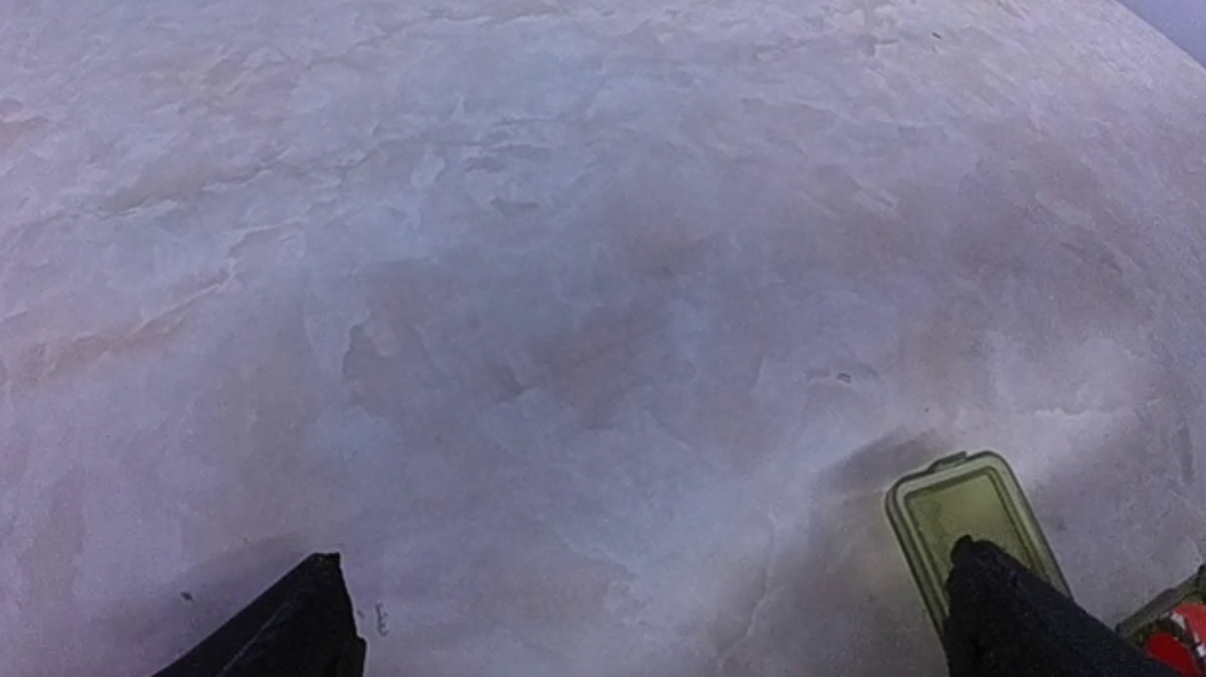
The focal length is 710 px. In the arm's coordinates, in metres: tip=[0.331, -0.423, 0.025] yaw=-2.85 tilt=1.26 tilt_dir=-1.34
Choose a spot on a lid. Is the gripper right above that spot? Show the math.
Lid: at (969, 494)
Spot straight below the gripper: (629, 629)
Error right in the image ~ 0.059 m
Error up in the image ~ 0.016 m
Image right, in the arm's axes = (cos(yaw), sin(yaw)) = (cos(-2.85), sin(-2.85)) = (-0.958, -0.287)
Image up, in the arm's axes = (-sin(yaw), cos(yaw)) = (0.287, -0.958)
Move = error right * image right + error up * image up = 0.059 * (-0.958, -0.287) + 0.016 * (0.287, -0.958) = (-0.052, -0.032) m
New position = tip + move = (0.331, -0.423) + (-0.052, -0.032) = (0.279, -0.455) m
Length of the move = sqrt((-0.052)**2 + (-0.032)**2) = 0.061 m
Lined up (within 0.02 m)? 0.061 >= 0.02, so no
